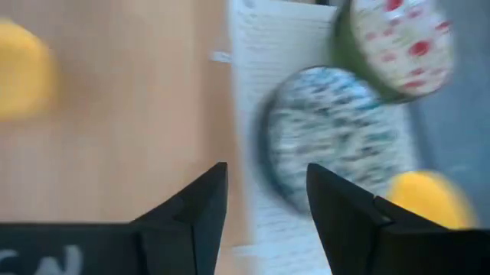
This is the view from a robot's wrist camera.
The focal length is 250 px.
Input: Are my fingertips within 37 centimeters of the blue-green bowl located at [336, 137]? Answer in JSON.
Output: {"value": true}
